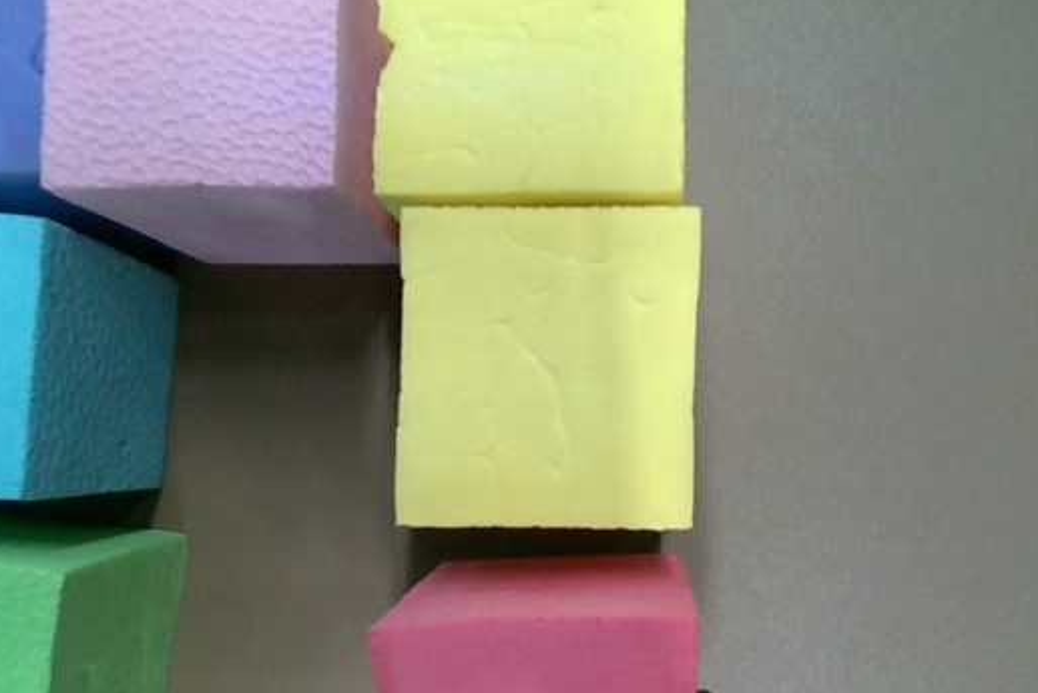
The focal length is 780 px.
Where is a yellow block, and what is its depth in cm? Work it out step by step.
Position in the image: (549, 318)
Edges: (545, 525), (550, 210)
Size in pixels = √((550 − 545)² + (525 − 210)²) = 315 px
Physical size ≈ 6.2 cm
Distance from the camera = focal length × physical size ÷ size in pixels = 780 × 6.2 ÷ 315 = 15.4 cm
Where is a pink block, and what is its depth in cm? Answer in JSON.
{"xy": [537, 679], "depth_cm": 13.6}
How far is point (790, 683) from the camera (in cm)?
20.8
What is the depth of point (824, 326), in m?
0.212
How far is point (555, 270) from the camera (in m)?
0.154
